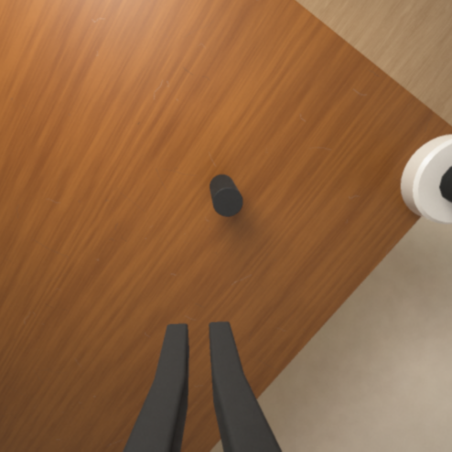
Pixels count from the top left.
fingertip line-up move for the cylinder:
0.9 in right; 1.6 in up
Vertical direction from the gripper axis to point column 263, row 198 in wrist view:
up
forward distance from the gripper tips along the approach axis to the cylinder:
4.6 in
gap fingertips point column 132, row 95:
8.7 in
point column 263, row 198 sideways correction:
2.8 in right
